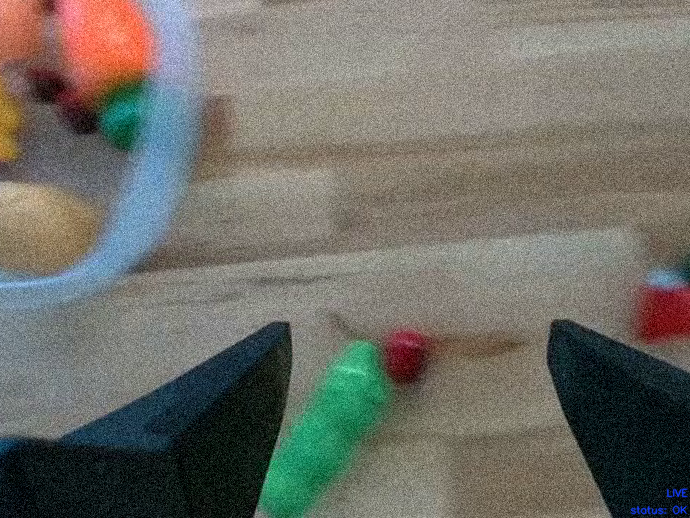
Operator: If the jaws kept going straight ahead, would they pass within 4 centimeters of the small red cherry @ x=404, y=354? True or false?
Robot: False
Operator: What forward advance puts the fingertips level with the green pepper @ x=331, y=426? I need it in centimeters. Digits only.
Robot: 6.4
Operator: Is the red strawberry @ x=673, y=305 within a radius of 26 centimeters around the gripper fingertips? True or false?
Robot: True
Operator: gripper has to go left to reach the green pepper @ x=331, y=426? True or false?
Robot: True
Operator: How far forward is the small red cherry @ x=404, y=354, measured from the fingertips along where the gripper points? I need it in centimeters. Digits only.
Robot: 8.4
